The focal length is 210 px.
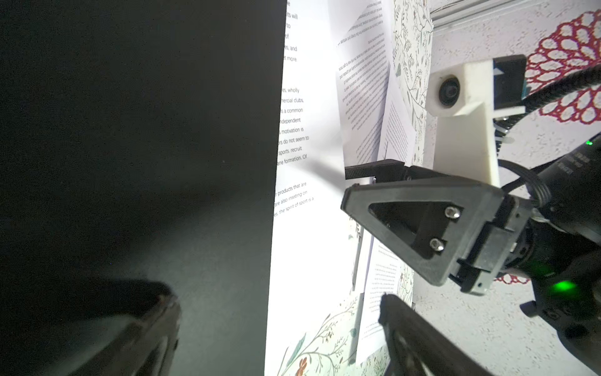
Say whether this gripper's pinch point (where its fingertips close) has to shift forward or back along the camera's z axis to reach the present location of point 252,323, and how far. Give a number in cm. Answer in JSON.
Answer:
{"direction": "forward", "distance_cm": 4.3}

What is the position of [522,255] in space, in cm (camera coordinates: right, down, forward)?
(18.2, 4.8, 15.9)

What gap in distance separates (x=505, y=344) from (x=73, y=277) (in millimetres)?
813

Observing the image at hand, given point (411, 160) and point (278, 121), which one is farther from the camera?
point (411, 160)

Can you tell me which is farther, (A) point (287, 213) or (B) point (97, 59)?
(A) point (287, 213)

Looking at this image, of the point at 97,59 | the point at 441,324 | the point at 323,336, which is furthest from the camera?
the point at 441,324

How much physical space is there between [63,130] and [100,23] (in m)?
0.038

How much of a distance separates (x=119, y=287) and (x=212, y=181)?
5.5 centimetres

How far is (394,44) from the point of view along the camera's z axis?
0.315 metres

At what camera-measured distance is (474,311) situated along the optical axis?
0.541m

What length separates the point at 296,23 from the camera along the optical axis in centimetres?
15.0

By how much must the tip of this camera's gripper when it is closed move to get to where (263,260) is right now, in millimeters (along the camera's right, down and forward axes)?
(-12, -5, 46)

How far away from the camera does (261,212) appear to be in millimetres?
136

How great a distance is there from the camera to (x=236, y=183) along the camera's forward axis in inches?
4.72

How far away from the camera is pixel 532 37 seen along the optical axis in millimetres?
467

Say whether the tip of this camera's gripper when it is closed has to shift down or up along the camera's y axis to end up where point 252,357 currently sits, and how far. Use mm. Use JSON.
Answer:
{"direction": "down", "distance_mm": 55}

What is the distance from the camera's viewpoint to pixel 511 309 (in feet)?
1.627

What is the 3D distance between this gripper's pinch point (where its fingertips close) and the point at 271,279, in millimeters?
56

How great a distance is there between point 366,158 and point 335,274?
0.134 meters

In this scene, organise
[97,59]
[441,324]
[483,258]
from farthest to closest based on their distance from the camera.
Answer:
1. [441,324]
2. [483,258]
3. [97,59]

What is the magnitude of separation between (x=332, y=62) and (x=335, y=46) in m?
0.016

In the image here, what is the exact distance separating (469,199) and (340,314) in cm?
17.5

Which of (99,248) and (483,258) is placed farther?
(483,258)

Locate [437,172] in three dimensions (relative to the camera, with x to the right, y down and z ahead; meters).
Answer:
(0.119, -0.010, 0.161)

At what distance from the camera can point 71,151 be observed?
70 mm

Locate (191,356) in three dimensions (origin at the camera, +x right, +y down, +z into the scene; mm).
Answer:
(-46, 81, 107)

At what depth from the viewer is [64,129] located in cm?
6.9
